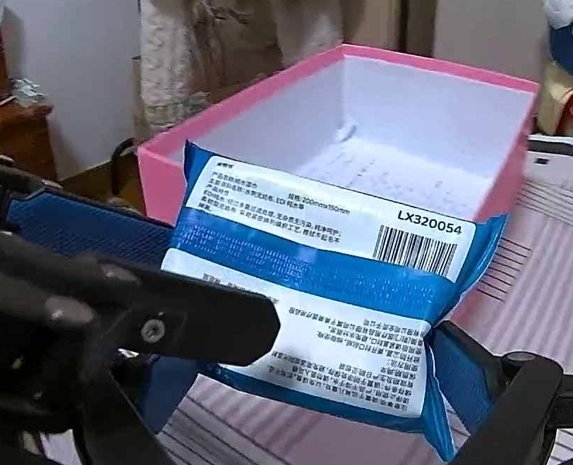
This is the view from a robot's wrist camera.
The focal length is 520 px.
Q1. Determine whether the striped bed sheet at (551, 261) is positioned farther from the camera than the open pink box at (339, 51). True or false?
A1. False.

Q2. Tell me which of the point at (315, 10) and the point at (396, 455) sits nearer to the lens.
A2. point at (396, 455)

Q3. How much distance separates the camera from the point at (260, 147)? (Unit: mm) Just the number.
A3. 434

Q4. Please tell me the depth of the point at (393, 106) as seen from the camera. (Unit: mm) Just the number.
A4. 512

Q5. Give me the direct distance from the striped bed sheet at (551, 261) to the open pink box at (339, 51). (Unit: mm) Just the number.
A5. 286

Q6. Estimate, in the real 3D scene, the distance from the point at (315, 10) to the point at (441, 39). (Unit: mm) Just the number.
A6. 366

